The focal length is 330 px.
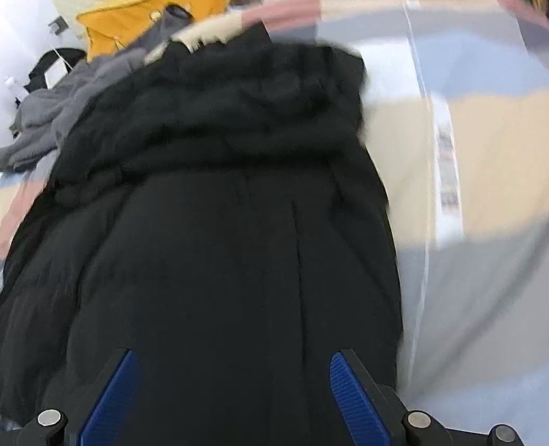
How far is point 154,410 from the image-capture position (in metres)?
0.17

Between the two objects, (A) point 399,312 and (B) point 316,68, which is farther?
(B) point 316,68

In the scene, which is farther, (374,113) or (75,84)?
(75,84)

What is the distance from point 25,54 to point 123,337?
189.9 cm

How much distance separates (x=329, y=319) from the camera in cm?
22.2

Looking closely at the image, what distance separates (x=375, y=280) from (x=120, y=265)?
0.701 feet

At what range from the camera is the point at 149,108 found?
369 mm

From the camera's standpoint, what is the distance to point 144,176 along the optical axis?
0.36 metres

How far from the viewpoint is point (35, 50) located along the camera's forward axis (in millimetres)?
1243

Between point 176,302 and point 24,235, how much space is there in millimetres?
353

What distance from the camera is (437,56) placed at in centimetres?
42.3

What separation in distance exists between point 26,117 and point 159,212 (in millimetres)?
867

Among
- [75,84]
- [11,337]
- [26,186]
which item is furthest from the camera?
[75,84]

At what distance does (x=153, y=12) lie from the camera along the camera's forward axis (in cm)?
89.4

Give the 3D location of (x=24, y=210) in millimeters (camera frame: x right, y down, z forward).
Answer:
(-561, -48, 578)

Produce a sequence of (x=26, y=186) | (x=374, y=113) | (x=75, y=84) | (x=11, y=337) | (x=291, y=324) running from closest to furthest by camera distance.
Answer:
1. (x=291, y=324)
2. (x=11, y=337)
3. (x=374, y=113)
4. (x=26, y=186)
5. (x=75, y=84)

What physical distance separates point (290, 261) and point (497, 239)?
7.73 inches

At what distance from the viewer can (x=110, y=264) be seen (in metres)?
0.27

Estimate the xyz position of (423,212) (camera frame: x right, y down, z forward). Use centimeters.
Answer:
(14.7, -1.4, 29.6)

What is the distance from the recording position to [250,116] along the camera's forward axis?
0.32m

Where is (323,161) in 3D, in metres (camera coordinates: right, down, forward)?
(0.050, -0.063, 0.325)

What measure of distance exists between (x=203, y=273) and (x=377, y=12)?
62.7 cm

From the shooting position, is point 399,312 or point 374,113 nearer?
point 399,312
